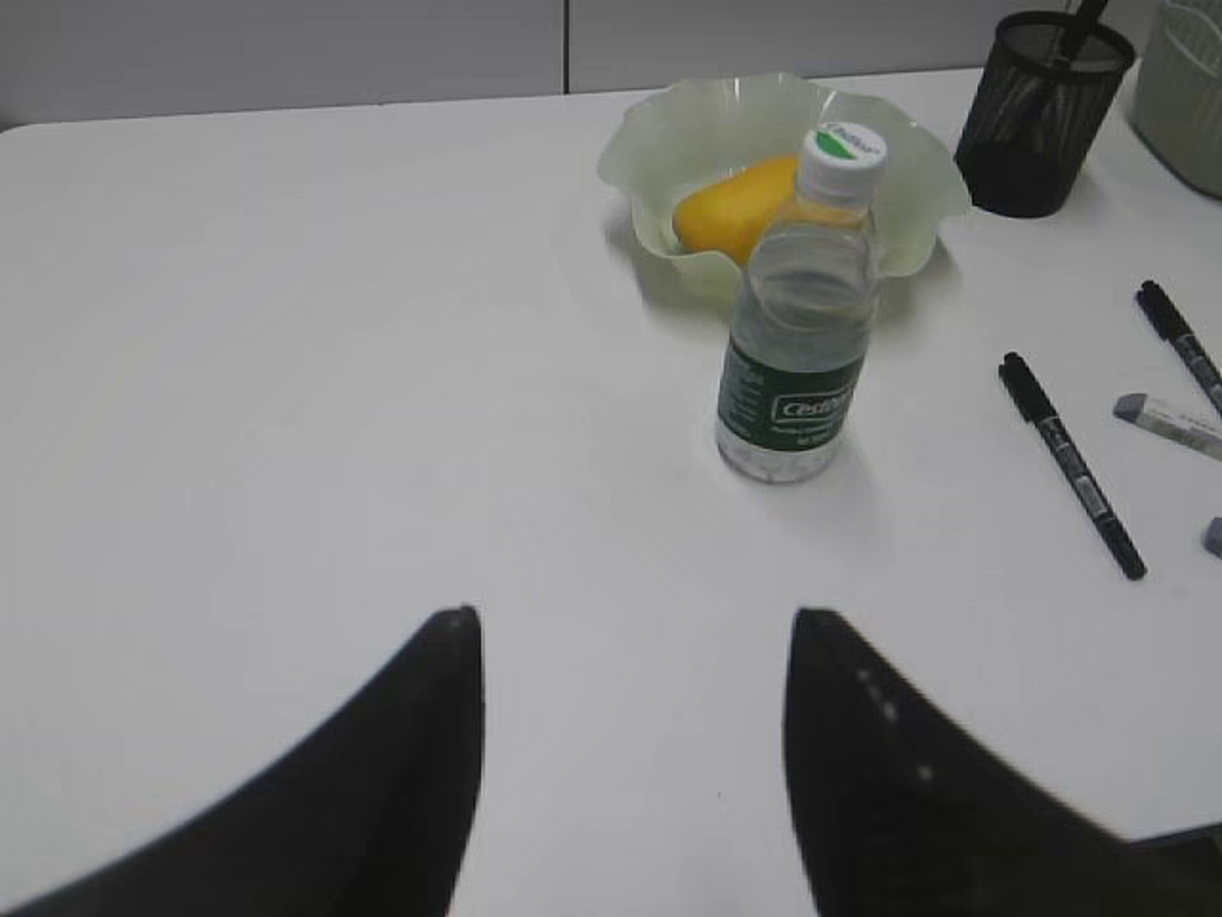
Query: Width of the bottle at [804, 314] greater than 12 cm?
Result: No.
